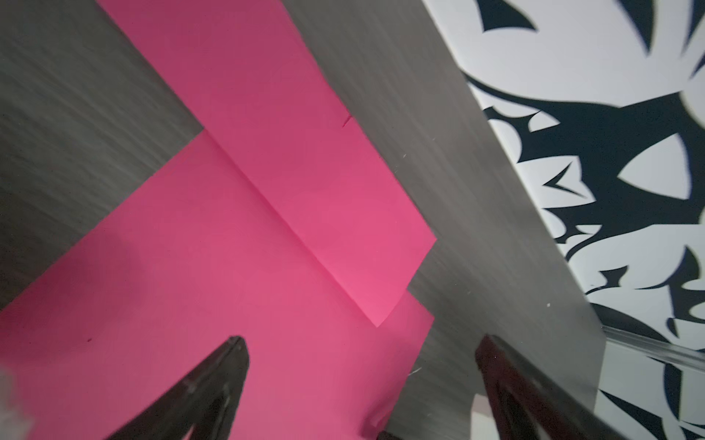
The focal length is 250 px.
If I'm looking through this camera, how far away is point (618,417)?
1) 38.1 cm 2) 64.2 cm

2) 64.2 cm

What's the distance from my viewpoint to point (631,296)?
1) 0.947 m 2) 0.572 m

2) 0.572 m

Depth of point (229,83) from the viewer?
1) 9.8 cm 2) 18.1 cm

2) 18.1 cm

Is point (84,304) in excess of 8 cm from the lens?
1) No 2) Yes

2) Yes

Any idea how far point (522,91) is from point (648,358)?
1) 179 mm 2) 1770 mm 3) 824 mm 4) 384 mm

3) 824 mm

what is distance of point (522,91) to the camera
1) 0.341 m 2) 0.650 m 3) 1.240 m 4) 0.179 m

1) 0.341 m

